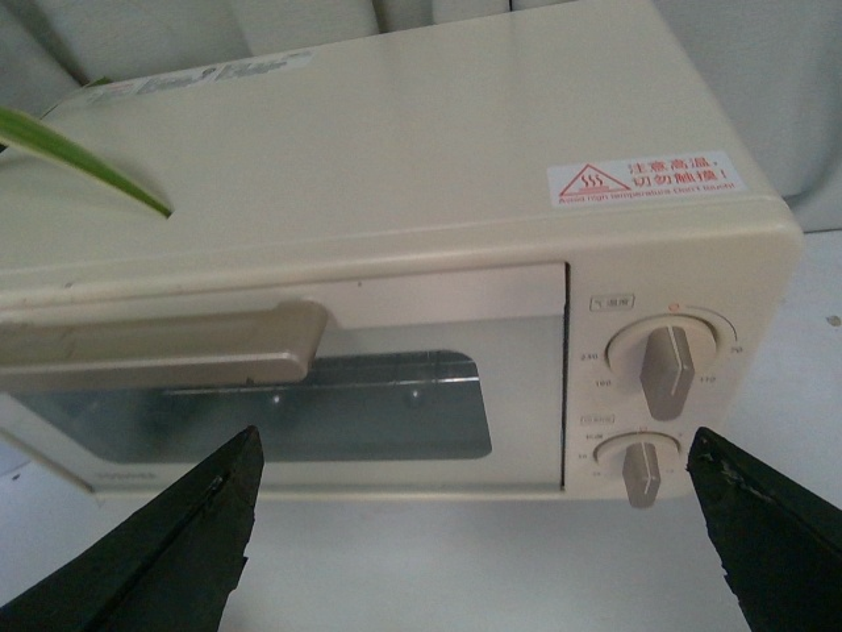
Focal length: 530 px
Could you tell me how far to the left or right the handle is from the fingers? Round it. Left by 0.09 meters.
Distance from the jaw tips to the handle along the approach axis? Round it. Roughly 0.07 meters.
